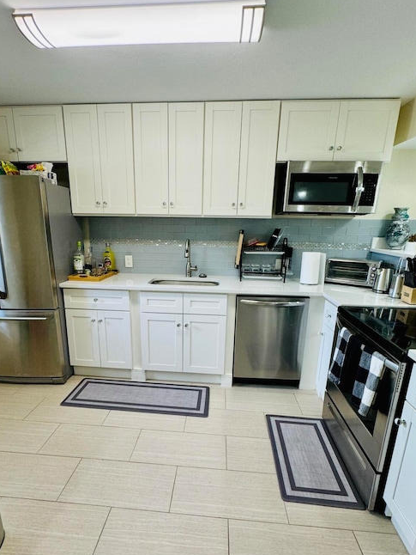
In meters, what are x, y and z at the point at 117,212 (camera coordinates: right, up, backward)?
(-0.86, 0.59, -2.73)

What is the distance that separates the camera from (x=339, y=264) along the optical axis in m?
2.80

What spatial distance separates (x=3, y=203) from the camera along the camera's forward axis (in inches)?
87.9

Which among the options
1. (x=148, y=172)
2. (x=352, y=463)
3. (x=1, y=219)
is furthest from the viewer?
(x=148, y=172)

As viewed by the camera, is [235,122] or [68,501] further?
[235,122]

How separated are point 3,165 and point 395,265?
3.41 metres

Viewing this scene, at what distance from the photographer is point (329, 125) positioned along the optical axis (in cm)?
255

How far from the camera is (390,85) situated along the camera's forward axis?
2299 millimetres

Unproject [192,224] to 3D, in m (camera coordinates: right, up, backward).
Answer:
(-0.17, 0.52, -3.02)

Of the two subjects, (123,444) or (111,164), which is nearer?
(123,444)

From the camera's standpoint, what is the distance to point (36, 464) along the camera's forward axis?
164 cm

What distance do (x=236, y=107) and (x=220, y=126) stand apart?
0.63ft

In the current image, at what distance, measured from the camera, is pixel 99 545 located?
1210 mm

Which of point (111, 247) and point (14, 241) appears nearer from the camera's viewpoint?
point (14, 241)

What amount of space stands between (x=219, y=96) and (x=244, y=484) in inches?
111

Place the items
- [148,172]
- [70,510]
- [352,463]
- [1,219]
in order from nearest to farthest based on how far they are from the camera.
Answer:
[70,510]
[352,463]
[1,219]
[148,172]

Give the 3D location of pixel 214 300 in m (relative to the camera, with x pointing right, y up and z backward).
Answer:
(0.05, -0.21, -2.50)

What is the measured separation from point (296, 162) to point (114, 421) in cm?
255

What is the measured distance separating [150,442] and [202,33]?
2431 millimetres

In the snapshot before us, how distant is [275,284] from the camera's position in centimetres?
270

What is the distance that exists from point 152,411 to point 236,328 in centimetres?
98

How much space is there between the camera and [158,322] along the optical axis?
2556mm

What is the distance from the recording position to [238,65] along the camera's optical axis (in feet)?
6.61
